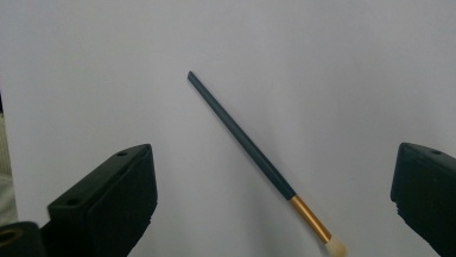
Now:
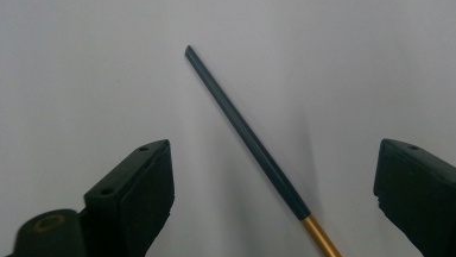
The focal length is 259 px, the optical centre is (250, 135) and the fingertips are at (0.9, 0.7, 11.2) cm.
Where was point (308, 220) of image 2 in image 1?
[294, 199]
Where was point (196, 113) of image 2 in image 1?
[199, 123]
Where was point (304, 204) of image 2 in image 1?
[291, 187]
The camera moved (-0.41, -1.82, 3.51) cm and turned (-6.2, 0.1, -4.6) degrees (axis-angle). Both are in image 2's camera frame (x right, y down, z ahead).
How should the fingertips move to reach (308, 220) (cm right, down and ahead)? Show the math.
Match in image 1: (294, 199)
Lens distortion: small
Corrected for the turn = (294, 199) rotated by (6.2, -0.1, 4.6) degrees = (289, 173)
Shift in y = 173 − 220 = -47 px
Pixels from centre = 173 − 135 = 38 px
Depth = (focal length × move down − pixels from centre × move ahead) / shift = (259 × (-1.82) − 38 × 3.51) / (-47) = (-471.38 − 133.38) / (-47) = -604.76 / (-47) = 12.9 cm
Right of the camera = (x − centre x) × depth / focal length = (308 − 250) × 12.9 / 259 = 2.9 cm
Down from the camera = (y − centre y) × depth / focal length = (220 − 135) × 12.9 / 259 = 4.2 cm
From the fingertips = (right, down, depth) − fingertips = (2.9, 4.2, 12.9) − (0.9, 0.7, 11.2) = (2.0, 3.5, 1.7) cm
Would closing now pinch that exact spot? no
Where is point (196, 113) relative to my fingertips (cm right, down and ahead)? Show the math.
Match in image 1: (199, 123)
Lens distortion: small
Corrected for the turn = (199, 123) rotated by (6.2, -0.1, 4.6) degrees = (200, 91)
Shift in y = 91 − 113 = -22 px
Pixels from centre = 91 − 135 = -44 px
Depth = (focal length × move down − pixels from centre × move ahead) / shift = (259 × (-1.82) − (-44) × 3.51) / (-22) = (-471.38 − (-154.44)) / (-22) = -316.94 / (-22) = 14.4 cm
Right of the camera = (x − centre x) × depth / focal length = (196 − 250) × 14.4 / 259 = -3.0 cm
Down from the camera = (y − centre y) × depth / focal length = (113 − 135) × 14.4 / 259 = -1.2 cm
From the fingertips = (right, down, depth) − fingertips = (-3.0, -1.2, 14.4) − (0.9, 0.7, 11.2) = (-3.9, -1.9, 3.2) cm
Would closing now pinch that exact spot? no
